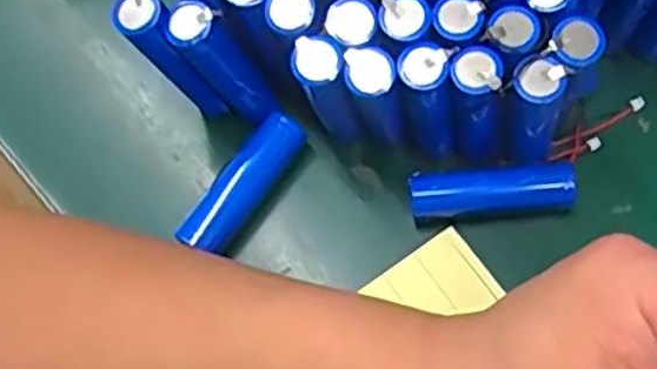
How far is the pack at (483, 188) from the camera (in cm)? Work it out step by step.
Edges: (409, 199), (576, 185)
Real size ≈ 6.8 cm
Size in the image = √((576 - 409)² + (199 - 185)²) = 168 px
Focal length ≈ 820 px
Depth = focal length × real size / size in the image = 820 × 6.8 / 168 = 33.2 cm
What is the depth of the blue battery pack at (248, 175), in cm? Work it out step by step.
Edges: (293, 119), (196, 249)
Real size ≈ 6.5 cm
Size in the image = √((293 - 196)² + (249 - 119)²) = 162 px
Depth = focal length × real size / size in the image = 820 × 6.5 / 162 = 32.9 cm
